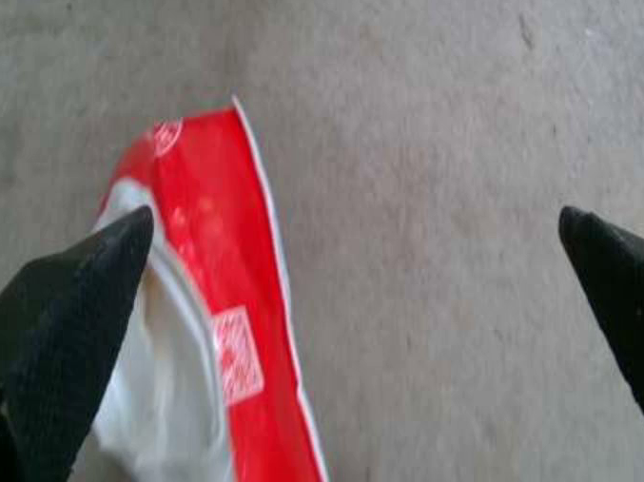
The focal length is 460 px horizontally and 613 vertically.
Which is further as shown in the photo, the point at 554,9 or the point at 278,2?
the point at 554,9

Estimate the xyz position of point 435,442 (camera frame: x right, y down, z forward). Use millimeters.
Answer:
(68, 91, 282)

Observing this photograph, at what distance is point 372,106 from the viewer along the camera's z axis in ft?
0.983

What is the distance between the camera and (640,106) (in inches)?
16.01

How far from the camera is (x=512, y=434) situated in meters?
0.302

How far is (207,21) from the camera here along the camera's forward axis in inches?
10.15

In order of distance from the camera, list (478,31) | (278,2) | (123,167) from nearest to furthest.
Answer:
1. (123,167)
2. (278,2)
3. (478,31)

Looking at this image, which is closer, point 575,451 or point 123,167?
point 123,167

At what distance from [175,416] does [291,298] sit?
0.287ft

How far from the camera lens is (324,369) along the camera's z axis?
0.855ft

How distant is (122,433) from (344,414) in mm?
122

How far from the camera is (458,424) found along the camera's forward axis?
0.291 metres

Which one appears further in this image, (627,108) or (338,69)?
(627,108)

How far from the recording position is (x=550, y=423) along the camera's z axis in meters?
0.313

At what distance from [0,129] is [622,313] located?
0.797 ft

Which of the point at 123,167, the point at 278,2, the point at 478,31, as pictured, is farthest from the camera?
the point at 478,31

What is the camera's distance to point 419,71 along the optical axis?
0.320m

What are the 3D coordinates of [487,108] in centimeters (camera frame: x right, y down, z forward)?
(12.3, -7.4, 34.3)

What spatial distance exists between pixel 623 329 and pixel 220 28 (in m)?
0.229

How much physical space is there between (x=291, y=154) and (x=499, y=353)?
17.0 cm

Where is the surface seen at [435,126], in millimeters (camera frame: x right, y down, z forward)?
(78, -59, 319)

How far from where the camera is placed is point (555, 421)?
0.315 metres

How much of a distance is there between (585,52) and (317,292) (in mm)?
297
